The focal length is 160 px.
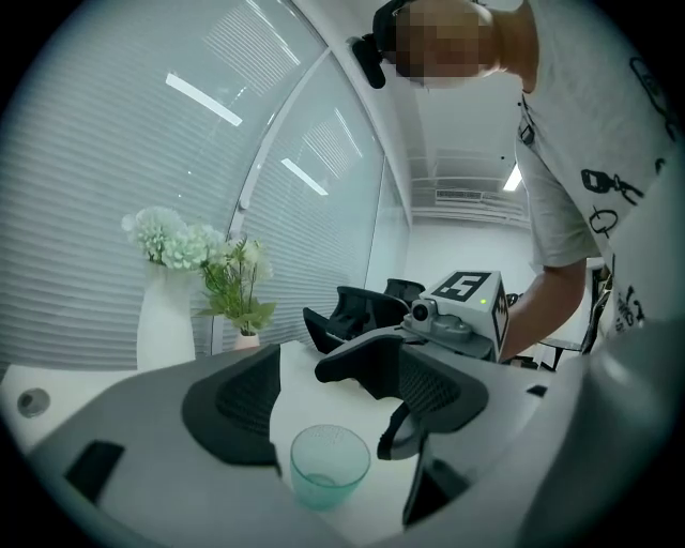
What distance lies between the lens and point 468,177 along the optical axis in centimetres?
236.1

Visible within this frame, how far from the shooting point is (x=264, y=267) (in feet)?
0.998

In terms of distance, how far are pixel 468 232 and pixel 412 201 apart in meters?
1.438

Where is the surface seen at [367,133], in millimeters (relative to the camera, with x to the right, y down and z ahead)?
(203, -1165, 1103)

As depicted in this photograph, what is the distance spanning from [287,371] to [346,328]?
197 mm

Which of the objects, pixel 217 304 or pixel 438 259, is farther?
pixel 438 259

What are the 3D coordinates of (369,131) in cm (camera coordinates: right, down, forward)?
(22.9, -122.6, 113.2)

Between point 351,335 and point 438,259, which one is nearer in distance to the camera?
point 351,335

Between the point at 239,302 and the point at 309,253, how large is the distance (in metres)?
0.477

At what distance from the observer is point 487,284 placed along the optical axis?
0.115 meters

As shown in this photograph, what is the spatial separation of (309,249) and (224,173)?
44.8 centimetres

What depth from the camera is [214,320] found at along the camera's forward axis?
1.212ft

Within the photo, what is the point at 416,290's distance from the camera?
41.87 inches

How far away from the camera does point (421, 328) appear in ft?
0.497

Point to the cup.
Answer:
(329, 462)

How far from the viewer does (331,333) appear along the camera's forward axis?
455 millimetres

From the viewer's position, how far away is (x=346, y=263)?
40.49 inches

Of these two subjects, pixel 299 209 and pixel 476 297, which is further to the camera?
pixel 299 209
